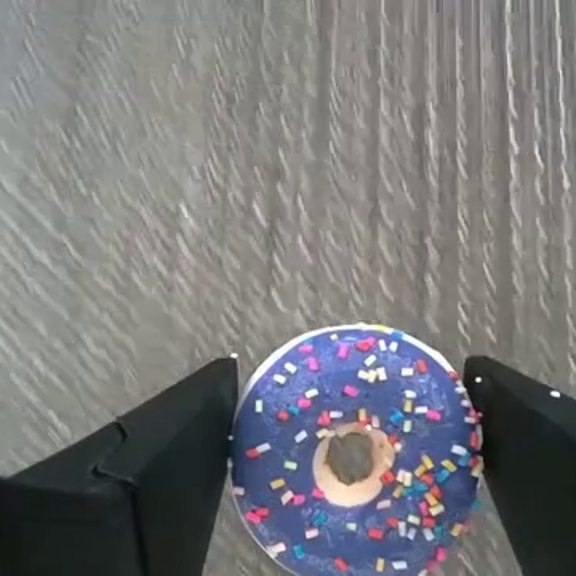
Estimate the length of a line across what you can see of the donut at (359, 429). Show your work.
Real span ≈ 4.4 cm
Opposite edges: (232, 448), (479, 448)
Apparent span = 479 - 232 = 247 px
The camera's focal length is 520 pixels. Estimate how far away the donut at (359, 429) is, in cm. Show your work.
Depth = focal length · real span / apparent span = 520 · 4.4 / 247 = 9.3 cm
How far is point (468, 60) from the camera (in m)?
0.145
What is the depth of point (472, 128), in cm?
14.2
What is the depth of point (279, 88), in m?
0.151
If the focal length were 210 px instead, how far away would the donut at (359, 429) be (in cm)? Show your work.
Depth = focal length · real span / apparent span = 210 · 4.4 / 247 = 3.7 cm
